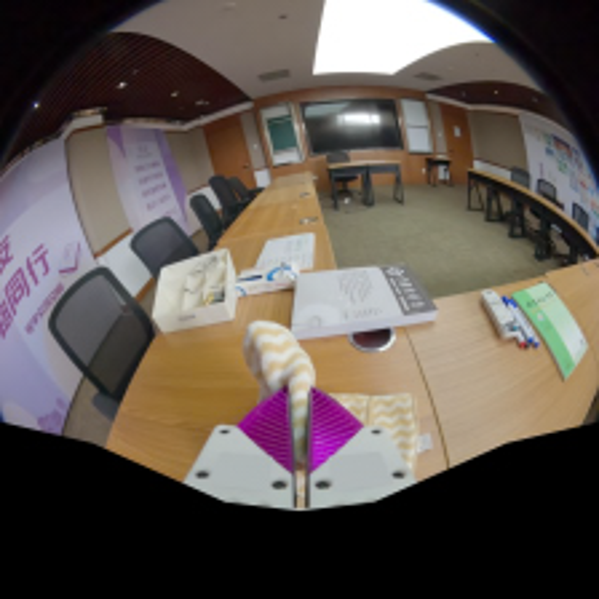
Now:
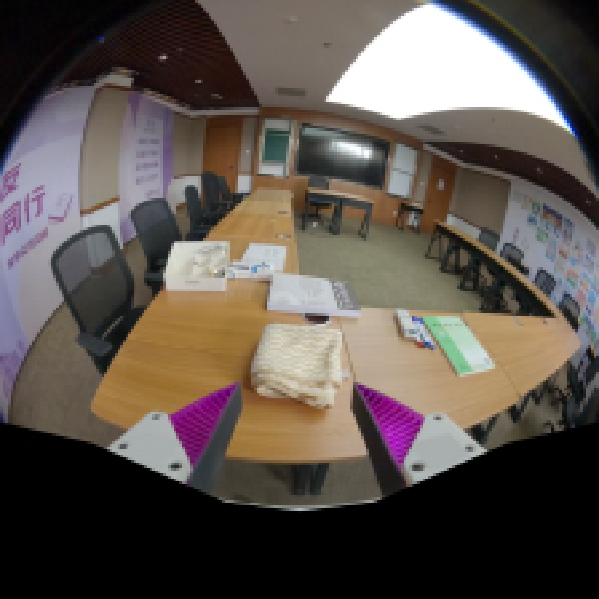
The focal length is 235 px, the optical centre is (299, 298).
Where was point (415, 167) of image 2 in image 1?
[427, 119]
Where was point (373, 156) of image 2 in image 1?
[382, 119]
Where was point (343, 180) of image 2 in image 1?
[362, 149]
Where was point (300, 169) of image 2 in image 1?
[315, 150]
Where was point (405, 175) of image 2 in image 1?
[420, 129]
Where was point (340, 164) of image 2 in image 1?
[353, 134]
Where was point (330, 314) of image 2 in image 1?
[392, 325]
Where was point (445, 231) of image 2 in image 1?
[480, 177]
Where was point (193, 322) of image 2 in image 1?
[190, 379]
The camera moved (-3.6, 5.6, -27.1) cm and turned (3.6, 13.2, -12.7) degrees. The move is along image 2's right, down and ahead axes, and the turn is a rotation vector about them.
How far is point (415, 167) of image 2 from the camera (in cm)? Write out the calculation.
Same point in image 1: (427, 119)
Lens distortion: too large to triangulate
Depth by eye ≈ 516.7 cm
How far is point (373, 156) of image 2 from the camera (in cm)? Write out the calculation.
Same point in image 1: (382, 119)
Lens distortion: too large to triangulate
Depth by eye ≈ 503.6 cm
